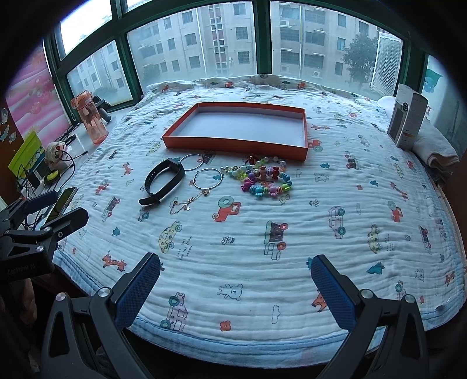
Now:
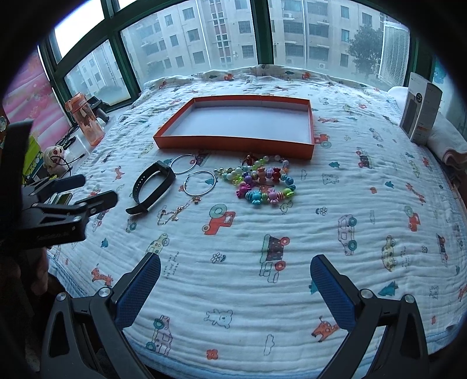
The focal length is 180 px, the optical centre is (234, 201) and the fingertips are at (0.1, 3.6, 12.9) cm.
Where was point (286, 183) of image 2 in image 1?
[284, 180]
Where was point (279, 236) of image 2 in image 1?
[279, 222]
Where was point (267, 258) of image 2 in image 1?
[270, 240]
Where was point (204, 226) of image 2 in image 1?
[213, 214]
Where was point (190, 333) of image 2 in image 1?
[204, 307]
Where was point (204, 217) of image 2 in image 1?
[214, 207]
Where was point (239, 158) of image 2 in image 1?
[242, 158]
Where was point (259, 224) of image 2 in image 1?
[262, 212]
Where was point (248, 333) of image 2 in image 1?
[257, 303]
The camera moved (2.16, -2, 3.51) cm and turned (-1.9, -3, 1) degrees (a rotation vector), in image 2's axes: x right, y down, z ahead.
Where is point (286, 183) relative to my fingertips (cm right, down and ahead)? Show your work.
Same point in image 1: (284, 180)
Lens distortion: too large to triangulate
Depth ≈ 23.3 cm
Right of the camera ≈ 7.0 cm
Down from the camera ≈ -2.4 cm
From the fingertips = (right, down, depth) - fingertips = (7.0, -2.4, 23.3) - (0.1, 3.6, 12.9) = (6.9, -6.0, 10.4) cm
Between the fingers? no
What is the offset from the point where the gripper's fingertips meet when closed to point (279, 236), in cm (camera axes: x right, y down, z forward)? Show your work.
Same point in image 1: (279, 222)
Lens distortion: small
Without the rotation = (279, 222) rotated by (1.9, 3, -1) degrees = (289, 215)
Disparity in y = 215 - 236 = -21 px
Pixels from centre = 215 - 201 = 14 px
Depth = (focal length · move down - pixels from centre · move ahead) / disparity = (180 · (-2) - 14 · 3.51) / (-21) = (-360 - 49.14) / (-21) = -409.14 / (-21) = 19.5 cm
Right of the camera ≈ 5.1 cm
Down from the camera ≈ 3.9 cm
From the fingertips = (right, down, depth) - fingertips = (5.1, 3.9, 19.5) - (0.1, 3.6, 12.9) = (5.0, 0.3, 6.6) cm
Between the fingers? no
